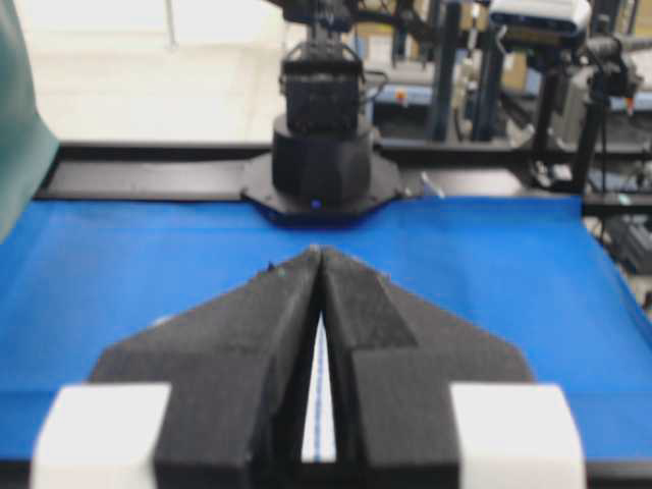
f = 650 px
The depth of point (236, 173) is 92.1 centimetres.
The z-distance from the camera to point (309, 220) is 78.2 centimetres.
In the depth comparison of point (123, 52) and point (537, 228), the closer one is point (537, 228).
Of point (161, 28) and point (488, 381), nearest the camera position is point (488, 381).
The z-distance from the camera to point (307, 134) is 77.1 centimetres.
